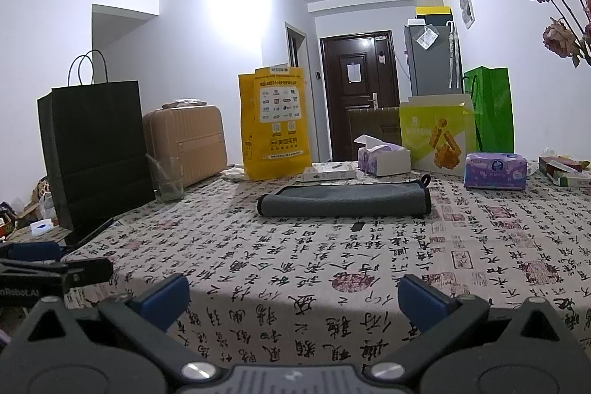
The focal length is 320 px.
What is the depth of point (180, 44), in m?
3.247
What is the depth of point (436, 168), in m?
0.755
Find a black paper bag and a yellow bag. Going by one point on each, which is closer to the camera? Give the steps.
Black paper bag: at (91, 127), depth ≈ 61.3 cm
Yellow bag: at (273, 104), depth ≈ 82.3 cm
Compare the depths: 61.3 < 82.3
Closer to the camera: black paper bag
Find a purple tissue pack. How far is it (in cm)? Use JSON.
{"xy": [487, 171], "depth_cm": 55.8}
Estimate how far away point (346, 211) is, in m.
0.518
